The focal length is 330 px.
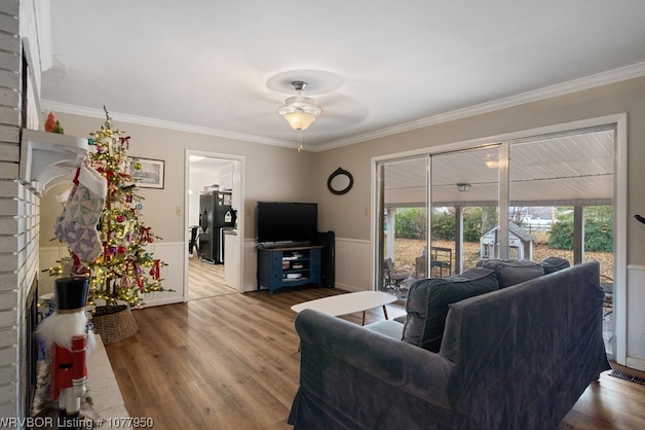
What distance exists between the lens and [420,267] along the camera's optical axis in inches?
174

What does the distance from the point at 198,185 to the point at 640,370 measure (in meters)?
9.88

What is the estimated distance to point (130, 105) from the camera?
374 cm

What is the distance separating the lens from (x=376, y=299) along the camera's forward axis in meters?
3.22

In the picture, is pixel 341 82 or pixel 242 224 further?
pixel 242 224

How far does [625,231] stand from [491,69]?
1746 mm

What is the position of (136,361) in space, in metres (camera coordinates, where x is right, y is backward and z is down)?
(-1.55, -2.75, 1.22)

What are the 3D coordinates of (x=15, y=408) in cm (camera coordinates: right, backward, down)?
(-106, -114, 67)

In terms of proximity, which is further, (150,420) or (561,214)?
(561,214)

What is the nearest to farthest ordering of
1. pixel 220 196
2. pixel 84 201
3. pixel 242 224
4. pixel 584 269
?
pixel 84 201 < pixel 584 269 < pixel 242 224 < pixel 220 196

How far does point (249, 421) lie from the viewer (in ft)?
6.53

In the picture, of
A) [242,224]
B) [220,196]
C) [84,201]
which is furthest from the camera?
[220,196]

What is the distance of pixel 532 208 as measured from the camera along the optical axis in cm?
338

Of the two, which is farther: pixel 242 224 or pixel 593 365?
pixel 242 224

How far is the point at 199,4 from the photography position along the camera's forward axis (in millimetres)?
1955

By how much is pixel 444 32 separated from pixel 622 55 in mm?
1495

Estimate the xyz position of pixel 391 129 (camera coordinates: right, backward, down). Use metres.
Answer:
(0.96, -4.62, -1.19)

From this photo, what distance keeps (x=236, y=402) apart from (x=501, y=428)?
61.7 inches

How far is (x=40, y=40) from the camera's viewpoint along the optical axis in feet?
6.69

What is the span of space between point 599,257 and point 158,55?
412cm

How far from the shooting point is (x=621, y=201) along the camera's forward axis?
9.05ft

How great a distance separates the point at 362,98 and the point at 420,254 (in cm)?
218

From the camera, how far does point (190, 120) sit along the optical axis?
14.3 ft
